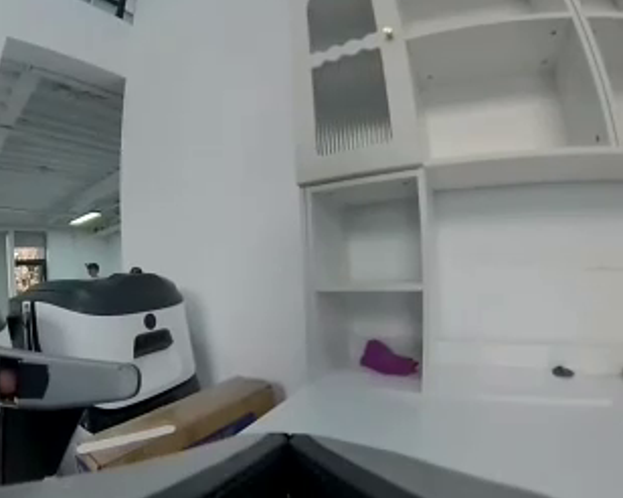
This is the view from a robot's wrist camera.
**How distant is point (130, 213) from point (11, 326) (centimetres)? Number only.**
89.5

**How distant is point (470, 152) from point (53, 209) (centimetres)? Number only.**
632.2

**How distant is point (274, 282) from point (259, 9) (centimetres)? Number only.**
115.5

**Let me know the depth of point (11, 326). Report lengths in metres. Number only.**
0.812

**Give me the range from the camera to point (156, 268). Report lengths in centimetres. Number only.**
142.5

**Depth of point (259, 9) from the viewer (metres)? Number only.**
1.141

